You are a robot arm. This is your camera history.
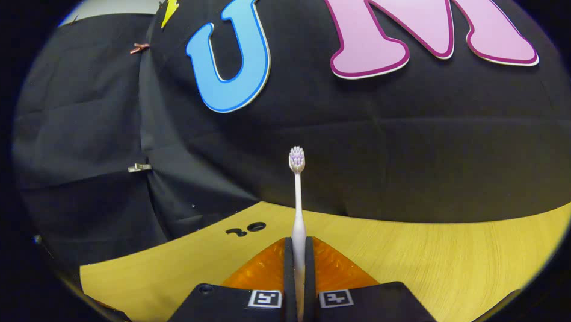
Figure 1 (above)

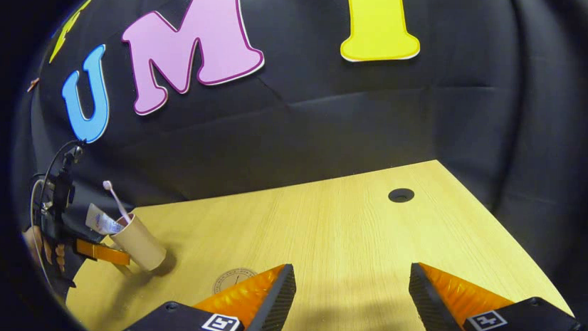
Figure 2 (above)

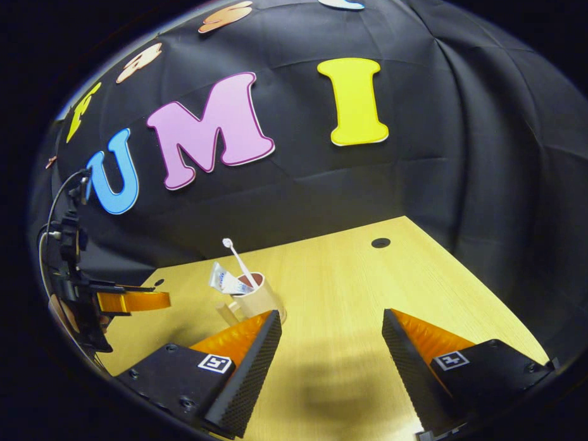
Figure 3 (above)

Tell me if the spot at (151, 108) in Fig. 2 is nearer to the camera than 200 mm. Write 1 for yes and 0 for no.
0
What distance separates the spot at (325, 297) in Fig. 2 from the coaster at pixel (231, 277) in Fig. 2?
159 mm.
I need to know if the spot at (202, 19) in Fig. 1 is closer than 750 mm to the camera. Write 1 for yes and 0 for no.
1
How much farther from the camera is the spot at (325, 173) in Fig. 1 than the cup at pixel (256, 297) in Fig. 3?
93 mm.
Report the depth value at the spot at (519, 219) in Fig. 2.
325 mm.
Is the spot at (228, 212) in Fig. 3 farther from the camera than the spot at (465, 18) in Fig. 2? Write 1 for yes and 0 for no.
1
